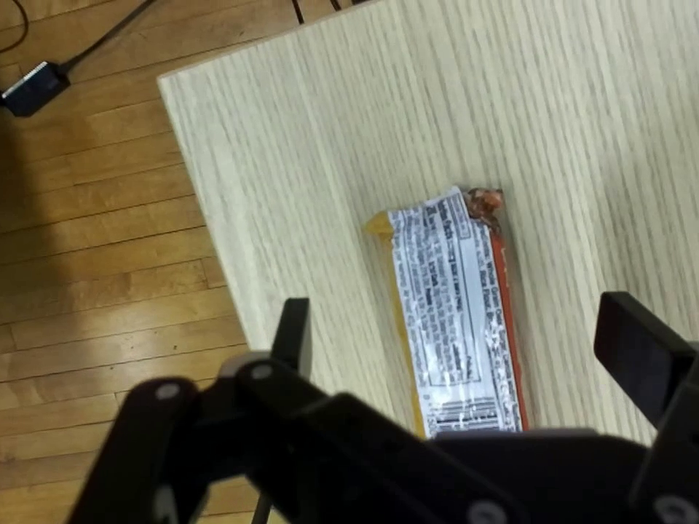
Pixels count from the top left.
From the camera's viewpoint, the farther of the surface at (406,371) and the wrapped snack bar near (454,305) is the surface at (406,371).
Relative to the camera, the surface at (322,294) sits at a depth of 213 mm.
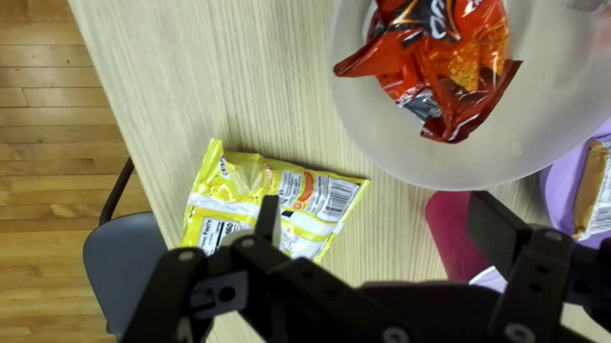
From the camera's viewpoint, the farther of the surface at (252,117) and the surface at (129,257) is the surface at (129,257).
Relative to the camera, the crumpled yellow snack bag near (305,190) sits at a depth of 310 mm.
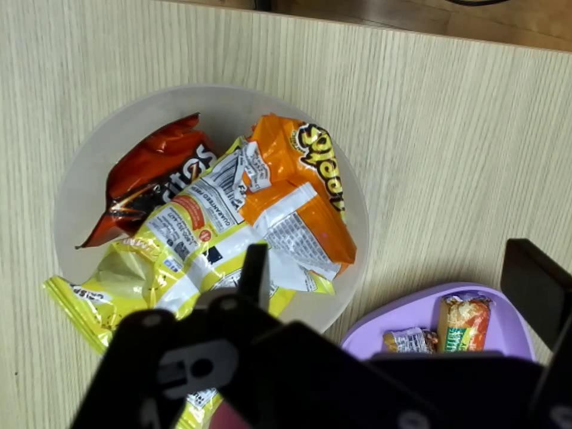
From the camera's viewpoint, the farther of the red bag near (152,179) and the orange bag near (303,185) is the red bag.
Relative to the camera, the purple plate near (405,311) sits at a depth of 407 mm.
